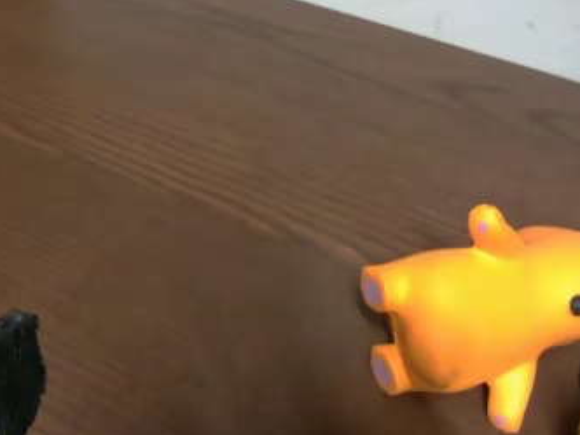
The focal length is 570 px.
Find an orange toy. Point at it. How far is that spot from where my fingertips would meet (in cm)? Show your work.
Where the fingertips would meet: at (299, 345), depth ≈ 9.5 cm
Orange toy: at (493, 301), depth ≈ 24.5 cm
Forward = object depth - fingertip depth = 24.5 - 9.5 = 15.0 cm
Right of the fingertips ≈ 8.2 cm
Down from the fingertips ≈ 3.4 cm
Straight-line distance = √(forward² + right² + down²) = √(15.0² + 8.2² + 3.4²) = 17.4 cm
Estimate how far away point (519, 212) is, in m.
0.40
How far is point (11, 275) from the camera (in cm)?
29.0
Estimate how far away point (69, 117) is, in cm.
40.5
